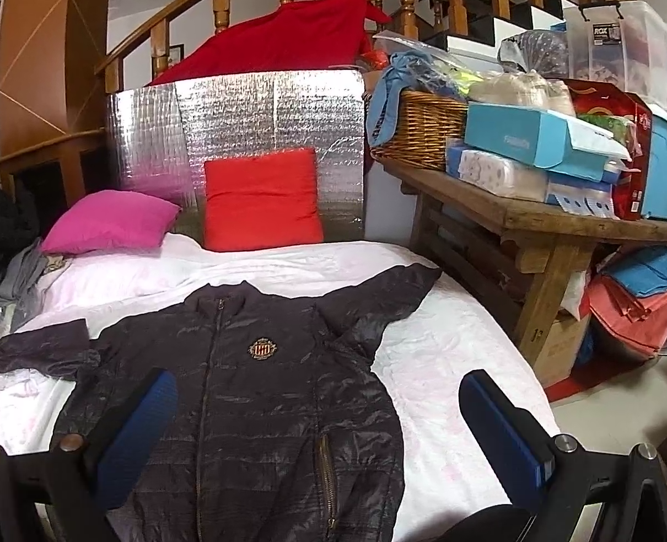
depth at pixel (308, 475):
13.5 in.
range pixel (69, 252) to pixel (140, 214):
9.7 in.
pixel (140, 214) distance from viewpoint:
33.5 in.
distance from camera to pixel (79, 240):
28.9 in.
lens-to-pixel (539, 242) distance:
24.5 in.
pixel (300, 59) range from camera:
41.2 in.
distance pixel (539, 242) to pixel (300, 59):
38.8 in.
farther from camera (pixel (69, 252) vs pixel (144, 446)):
Pixel (69, 252).
